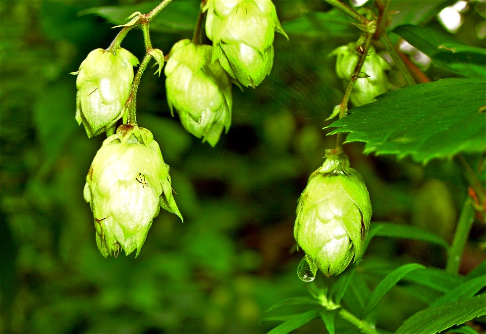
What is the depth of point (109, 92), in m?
0.44
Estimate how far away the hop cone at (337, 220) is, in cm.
43.6
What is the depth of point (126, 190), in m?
0.43
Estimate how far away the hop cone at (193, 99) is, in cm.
45.9
